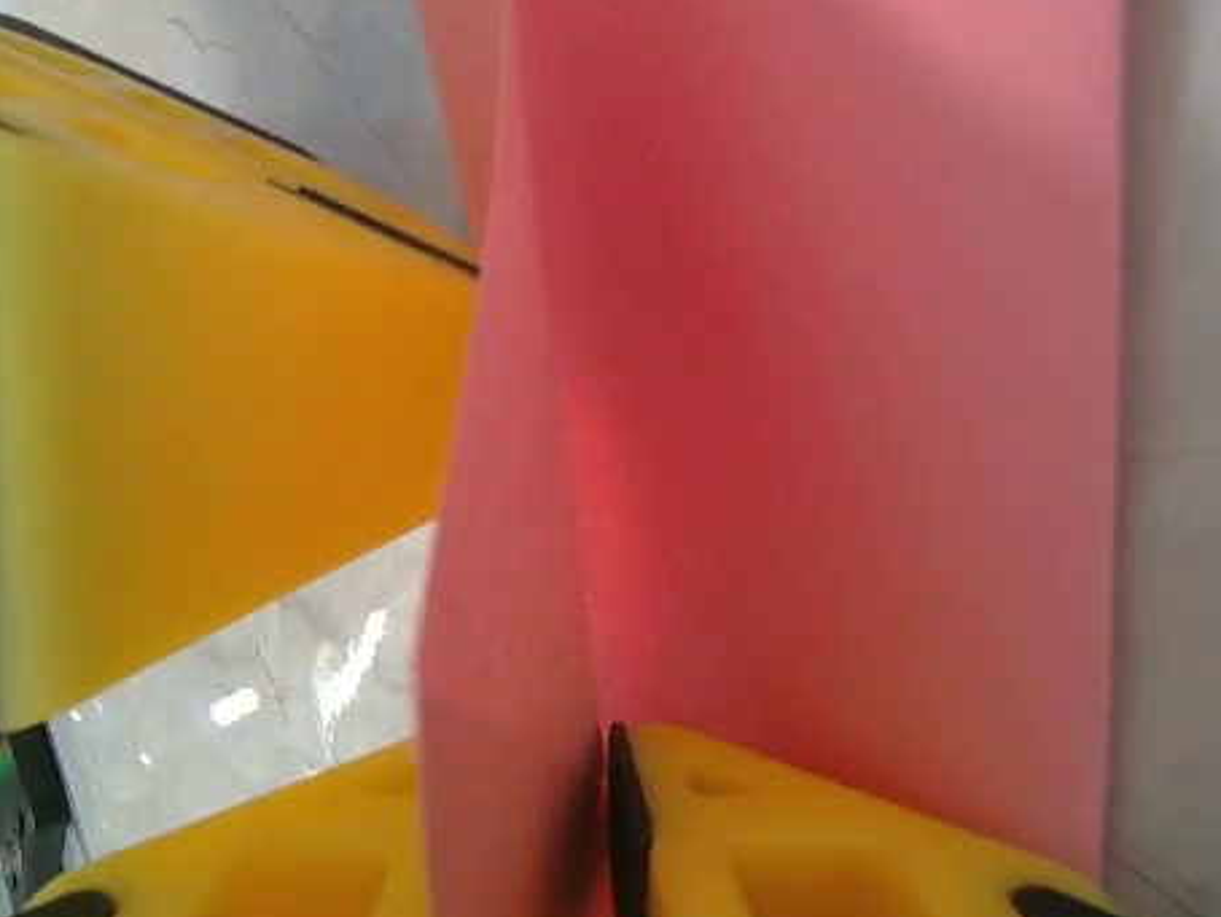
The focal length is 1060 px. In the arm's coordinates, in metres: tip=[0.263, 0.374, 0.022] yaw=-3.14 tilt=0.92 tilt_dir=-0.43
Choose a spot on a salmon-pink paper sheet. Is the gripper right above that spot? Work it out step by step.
Salmon-pink paper sheet: at (778, 52)
Where the gripper would land: (648, 740)
Error right in the picture ≈ 0.015 m
Error up in the picture ≈ 0.061 m
Picture right, in the arm's axes = (cos(yaw), sin(yaw)) = (cos(-3.14), sin(-3.14)) = (-1.000, -0.002)
Picture up, in the arm's axes = (-sin(yaw), cos(yaw)) = (0.002, -1.000)
Move = error right · picture right + error up · picture up = 0.015 · (-1.000, -0.002) + 0.061 · (0.002, -1.000) = (-0.015, -0.061) m
Target = tip + move = (0.263, 0.374) + (-0.015, -0.061) = (0.248, 0.313) m
Length of the move = √((-0.015)² + (-0.061)²) = 0.063 m
Lined up (within 0.02 m)? 0.063 ≥ 0.02, so no
